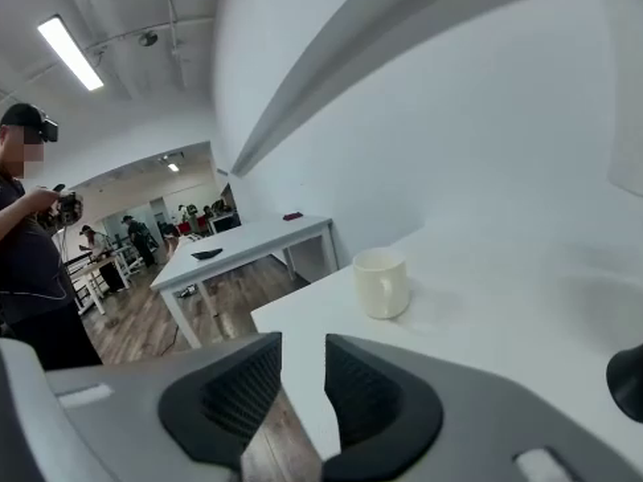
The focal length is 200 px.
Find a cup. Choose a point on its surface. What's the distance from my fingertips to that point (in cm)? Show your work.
Where the fingertips would meet: pixel (292, 331), depth ~ 10.7 cm
Cup: pixel (380, 282), depth ~ 26.7 cm
Ahead = object depth - fingertip depth = 26.7 - 10.7 = 16.0 cm
Right of the fingertips ~ 11.4 cm
Down from the fingertips ~ 1.0 cm
Distance = sqrt(ahead**2 + right**2 + down**2) = sqrt(16.0**2 + 11.4**2 + 1.0**2) = 19.7 cm
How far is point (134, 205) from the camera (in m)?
3.815
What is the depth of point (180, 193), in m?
3.886
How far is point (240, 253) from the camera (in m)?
0.945
